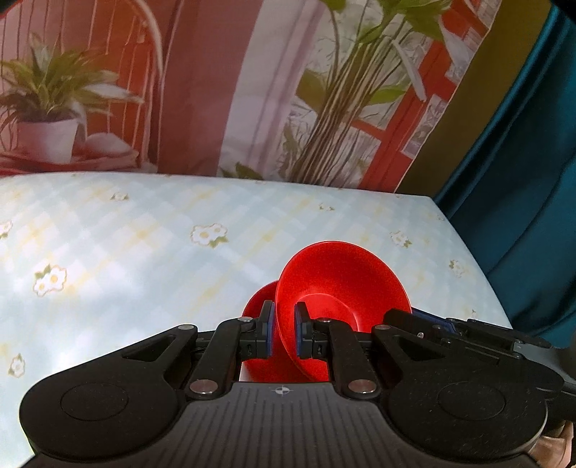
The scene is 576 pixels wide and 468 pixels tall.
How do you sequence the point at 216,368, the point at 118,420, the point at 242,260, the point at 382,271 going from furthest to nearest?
the point at 242,260 → the point at 382,271 → the point at 216,368 → the point at 118,420

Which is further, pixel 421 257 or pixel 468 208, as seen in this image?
pixel 468 208

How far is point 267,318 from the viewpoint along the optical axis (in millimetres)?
110

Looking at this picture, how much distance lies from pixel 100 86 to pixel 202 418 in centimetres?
42.0

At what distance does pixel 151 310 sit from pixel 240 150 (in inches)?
11.85

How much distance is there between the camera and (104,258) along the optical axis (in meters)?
0.23

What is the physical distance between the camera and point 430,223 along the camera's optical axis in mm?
482

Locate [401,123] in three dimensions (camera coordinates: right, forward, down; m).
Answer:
(0.214, 0.418, -0.214)

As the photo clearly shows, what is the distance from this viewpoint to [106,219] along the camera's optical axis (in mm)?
266

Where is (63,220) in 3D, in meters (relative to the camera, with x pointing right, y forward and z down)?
(-0.267, 0.241, -0.025)

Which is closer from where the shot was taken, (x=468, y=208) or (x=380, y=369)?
(x=380, y=369)

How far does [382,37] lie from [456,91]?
0.640 feet

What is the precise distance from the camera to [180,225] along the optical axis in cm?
29.7

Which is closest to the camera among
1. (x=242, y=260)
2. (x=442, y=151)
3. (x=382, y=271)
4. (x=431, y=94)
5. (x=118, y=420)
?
(x=118, y=420)

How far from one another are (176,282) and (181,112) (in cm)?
25.8

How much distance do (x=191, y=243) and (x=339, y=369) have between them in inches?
9.85

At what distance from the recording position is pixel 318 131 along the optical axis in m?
0.41

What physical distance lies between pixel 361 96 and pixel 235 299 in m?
0.36

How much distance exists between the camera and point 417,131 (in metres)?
0.44

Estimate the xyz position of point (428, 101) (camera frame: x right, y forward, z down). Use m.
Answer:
(0.265, 0.385, -0.254)

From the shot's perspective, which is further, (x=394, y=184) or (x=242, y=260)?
(x=394, y=184)

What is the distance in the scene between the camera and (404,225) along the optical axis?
1.457 feet

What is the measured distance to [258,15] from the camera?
25.2 cm
